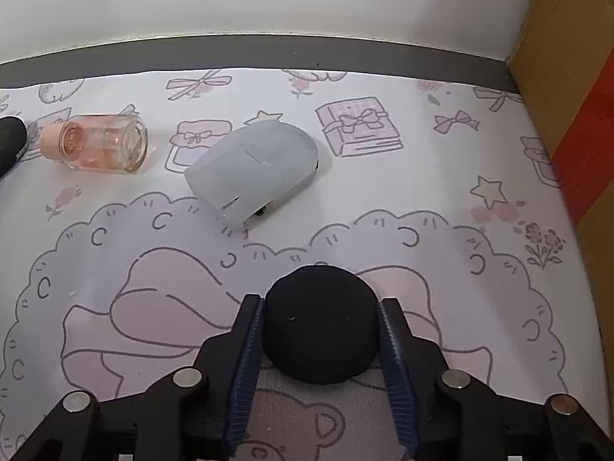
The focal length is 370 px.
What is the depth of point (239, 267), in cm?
13.9
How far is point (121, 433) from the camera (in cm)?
6.3
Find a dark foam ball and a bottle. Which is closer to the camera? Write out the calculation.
Dark foam ball: at (320, 331), depth ≈ 11.2 cm
Bottle: at (97, 142), depth ≈ 14.9 cm
Comparison: 11.2 < 14.9
Closer: dark foam ball
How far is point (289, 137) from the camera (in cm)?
16.5
